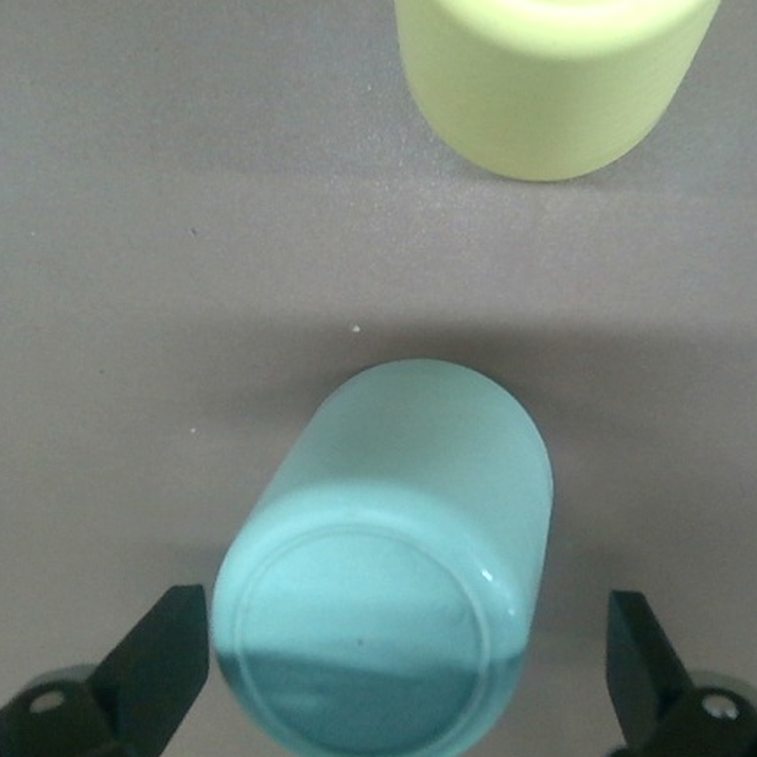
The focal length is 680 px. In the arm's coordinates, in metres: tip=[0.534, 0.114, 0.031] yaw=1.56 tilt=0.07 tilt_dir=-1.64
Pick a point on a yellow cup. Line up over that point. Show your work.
Yellow cup: at (550, 44)
Spot straight below the gripper: (413, 608)
Offset right in the picture ≈ 0.029 m
Offset up in the picture ≈ 0.114 m
Picture right, in the arm's axes = (cos(yaw), sin(yaw)) = (cos(1.56), sin(1.56)) = (0.011, 1.000)
Picture up, in the arm's axes = (-sin(yaw), cos(yaw)) = (-1.000, 0.011)
Move = offset right * picture right + offset up * picture up = 0.029 * (0.011, 1.000) + 0.114 * (-1.000, 0.011) = (-0.114, 0.030) m
Goal = tip + move = (0.534, 0.114) + (-0.114, 0.030) = (0.420, 0.144) m
Distance to move = sqrt((-0.114)^2 + 0.030^2) = 0.118 m
Lined up already (within 0.02 m)? 0.118 >= 0.02, so no
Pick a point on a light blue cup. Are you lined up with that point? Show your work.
Light blue cup: at (374, 602)
Spot straight below the gripper: (413, 608)
Offset right in the picture ≈ 0.001 m
Offset up in the picture ≈ 0.025 m
Picture right, in the arm's axes = (cos(yaw), sin(yaw)) = (cos(1.56), sin(1.56)) = (0.011, 1.000)
Picture up, in the arm's axes = (-sin(yaw), cos(yaw)) = (-1.000, 0.011)
Move = offset right * picture right + offset up * picture up = 0.001 * (0.011, 1.000) + 0.025 * (-1.000, 0.011) = (-0.025, 0.001) m
Goal = tip + move = (0.534, 0.114) + (-0.025, 0.001) = (0.509, 0.115) m
Distance to move = sqrt((-0.025)^2 + 0.001^2) = 0.025 m
Lined up (within 0.02 m)? 0.025 >= 0.02, so no
